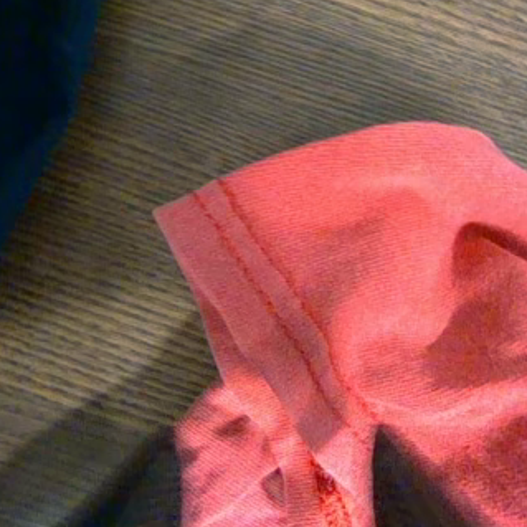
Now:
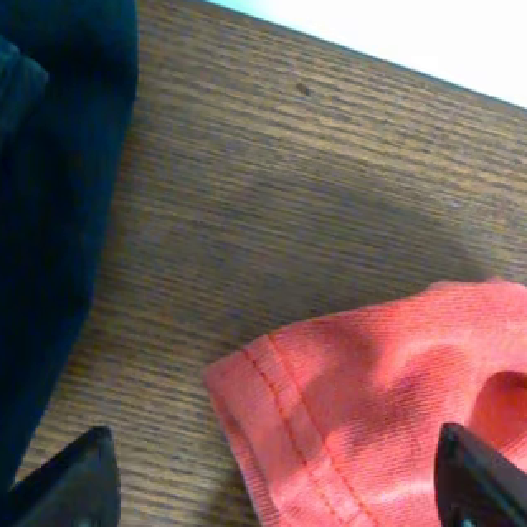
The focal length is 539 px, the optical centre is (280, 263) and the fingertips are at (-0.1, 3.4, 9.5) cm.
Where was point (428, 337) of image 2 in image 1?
[377, 174]
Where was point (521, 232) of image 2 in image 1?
[514, 92]
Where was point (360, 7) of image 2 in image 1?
out of view
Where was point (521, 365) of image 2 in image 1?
[480, 211]
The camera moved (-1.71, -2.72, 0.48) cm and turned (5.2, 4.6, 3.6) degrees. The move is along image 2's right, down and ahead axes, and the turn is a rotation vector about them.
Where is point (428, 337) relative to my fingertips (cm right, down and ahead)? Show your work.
In image 1: (377, 174)
Lens distortion: small
Without the rotation = (377, 174) rotated by (-5.2, -4.6, -3.6) degrees = (328, 220)
Parallax in y = 220 - 337 = -117 px
Pixels from centre = 220 - 263 = -43 px
Depth = (focal length · move down - pixels from centre · move ahead) / parallax = (539 · (-2.72) - (-43) · 0.48) / (-117) = (-1466.08 - (-20.64)) / (-117) = -1445.44 / (-117) = 12.4 cm
Right of the camera = (x - centre x) · depth / focal length = (428 - 280) · 12.4 / 539 = 3.4 cm
Down from the camera = (y - centre y) · depth / focal length = (337 - 263) · 12.4 / 539 = 1.7 cm
Offset = (right, down, depth) - fingertips = (3.4, 1.7, 12.4) - (-0.1, 3.4, 9.5) = (3.5, -1.7, 2.9) cm
Between the fingers? no
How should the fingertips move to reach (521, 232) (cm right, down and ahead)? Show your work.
In image 1: (514, 92)
Lens distortion: small
Without the rotation = (514, 92) rotated by (-5.2, -4.6, -3.6) degrees = (450, 137)
Parallax in y = 137 - 232 = -95 px
Pixels from centre = 137 - 263 = -126 px
Depth = (focal length · move down - pixels from centre · move ahead) / parallax = (539 · (-2.72) - (-126) · 0.48) / (-95) = (-1466.08 - (-60.48)) / (-95) = -1405.6 / (-95) = 14.8 cm
Right of the camera = (x - centre x) · depth / focal length = (521 - 280) · 14.8 / 539 = 6.6 cm
Down from the camera = (y - centre y) · depth / focal length = (232 - 263) · 14.8 / 539 = -0.9 cm
Offset = (right, down, depth) - fingertips = (6.6, -0.9, 14.8) - (-0.1, 3.4, 9.5) = (6.7, -4.3, 5.3) cm
Between the fingers? no
